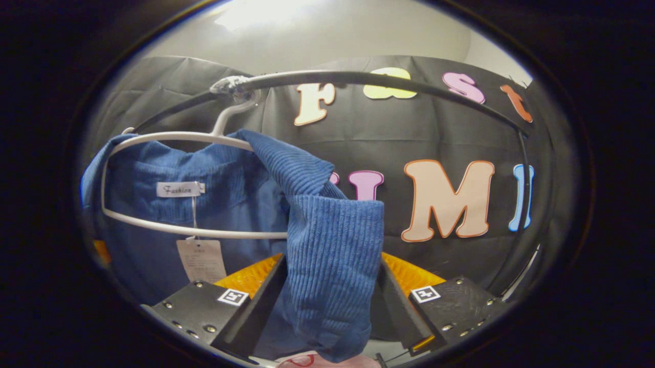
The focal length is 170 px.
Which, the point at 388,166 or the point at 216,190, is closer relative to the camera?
the point at 216,190

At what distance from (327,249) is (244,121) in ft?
2.869

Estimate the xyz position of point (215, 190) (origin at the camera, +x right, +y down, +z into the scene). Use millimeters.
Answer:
(-115, 3, 137)

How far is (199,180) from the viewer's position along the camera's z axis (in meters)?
0.128

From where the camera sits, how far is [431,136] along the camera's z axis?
0.471 meters

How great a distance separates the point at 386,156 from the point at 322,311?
537mm

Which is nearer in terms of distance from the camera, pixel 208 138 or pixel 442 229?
pixel 208 138

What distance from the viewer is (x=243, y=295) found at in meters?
0.061

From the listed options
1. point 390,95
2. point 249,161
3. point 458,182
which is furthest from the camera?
point 390,95

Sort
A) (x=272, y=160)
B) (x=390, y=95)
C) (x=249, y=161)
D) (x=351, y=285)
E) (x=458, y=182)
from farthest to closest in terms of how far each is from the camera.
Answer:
(x=390, y=95), (x=458, y=182), (x=249, y=161), (x=272, y=160), (x=351, y=285)

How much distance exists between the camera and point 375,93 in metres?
0.574

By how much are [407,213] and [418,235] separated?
0.101 metres

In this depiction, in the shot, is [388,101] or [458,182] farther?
[388,101]

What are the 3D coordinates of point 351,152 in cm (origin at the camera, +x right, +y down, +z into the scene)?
(8.2, -14.9, 58.6)

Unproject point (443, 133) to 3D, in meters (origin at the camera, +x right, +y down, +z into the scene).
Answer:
(0.414, -0.226, 0.451)

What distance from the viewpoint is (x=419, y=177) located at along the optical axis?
47.1 cm

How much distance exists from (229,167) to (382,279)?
0.181 m

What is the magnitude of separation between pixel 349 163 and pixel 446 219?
0.415m

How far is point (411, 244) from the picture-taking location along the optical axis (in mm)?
479

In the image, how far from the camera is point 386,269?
0.343 feet

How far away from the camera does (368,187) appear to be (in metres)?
0.541

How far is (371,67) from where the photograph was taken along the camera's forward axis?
603 mm

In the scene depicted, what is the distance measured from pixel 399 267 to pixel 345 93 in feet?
2.525
